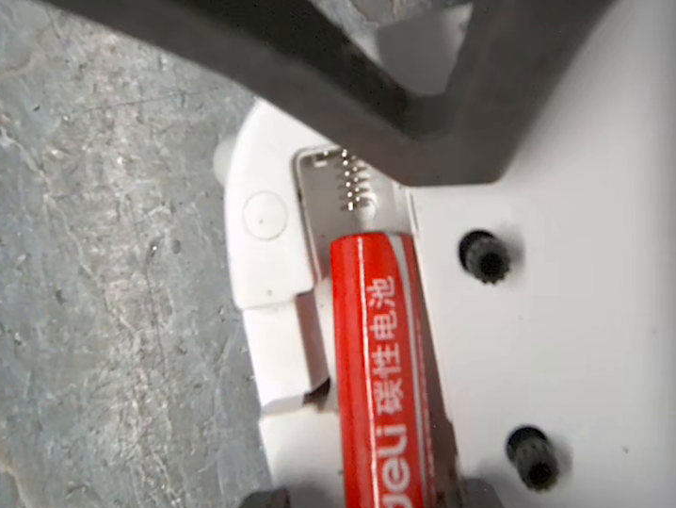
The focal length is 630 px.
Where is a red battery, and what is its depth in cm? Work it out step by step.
Pixel: (383, 363)
Edges: (341, 420), (429, 415)
Size in the image = √((429 − 341)² + (420 − 415)²) = 88 px
Physical size ≈ 1.4 cm
Depth = focal length × physical size ÷ size in the image = 630 × 1.4 ÷ 88 = 10.0 cm
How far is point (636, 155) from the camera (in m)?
0.099
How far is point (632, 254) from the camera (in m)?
0.099
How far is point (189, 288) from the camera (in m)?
0.139
